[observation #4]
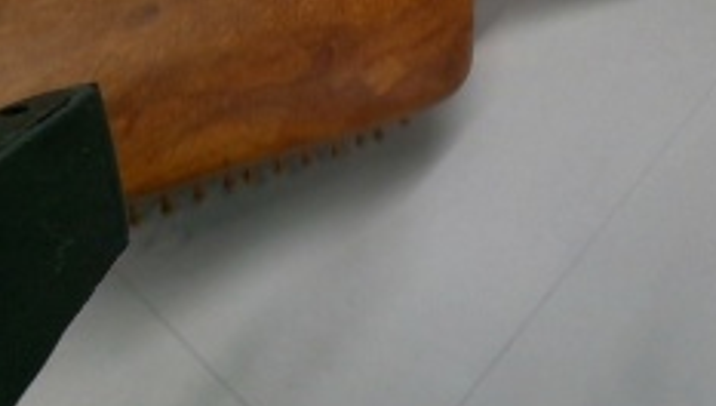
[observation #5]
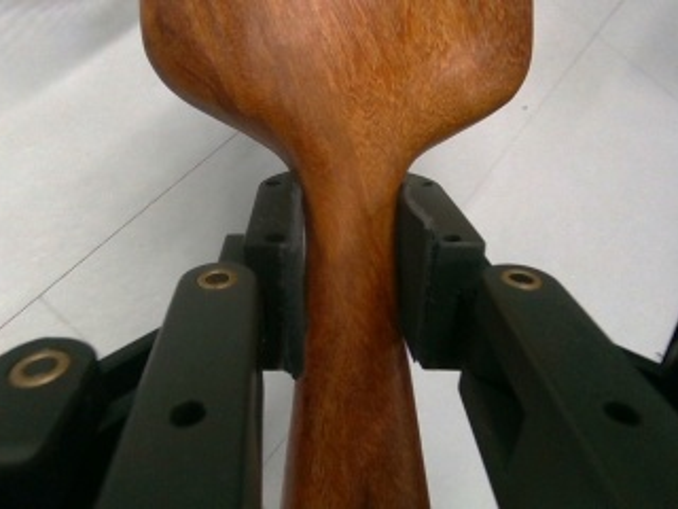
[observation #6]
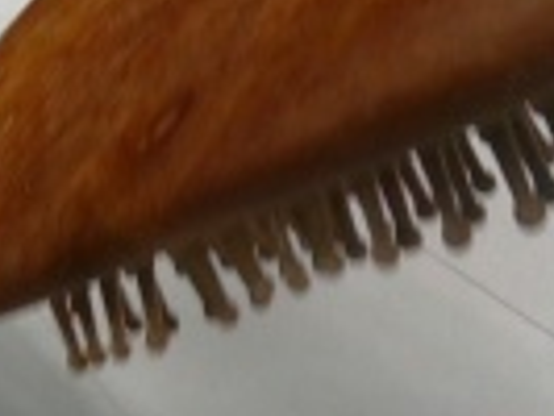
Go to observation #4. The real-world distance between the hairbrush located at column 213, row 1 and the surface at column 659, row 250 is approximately 5.5 inches.
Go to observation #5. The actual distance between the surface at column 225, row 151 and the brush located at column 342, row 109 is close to 4.0 inches.
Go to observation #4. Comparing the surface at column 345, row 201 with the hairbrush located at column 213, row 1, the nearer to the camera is the hairbrush located at column 213, row 1.
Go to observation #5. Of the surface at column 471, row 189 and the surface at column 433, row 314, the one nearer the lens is the surface at column 433, row 314.
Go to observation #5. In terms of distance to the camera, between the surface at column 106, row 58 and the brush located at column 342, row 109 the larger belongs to the surface at column 106, row 58.
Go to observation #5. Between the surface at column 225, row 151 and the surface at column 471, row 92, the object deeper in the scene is the surface at column 225, row 151.
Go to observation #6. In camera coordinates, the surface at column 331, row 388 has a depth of 9.8 inches.
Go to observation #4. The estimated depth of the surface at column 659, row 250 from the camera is 7.5 inches.
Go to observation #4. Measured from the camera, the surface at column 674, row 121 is 8.1 inches away.
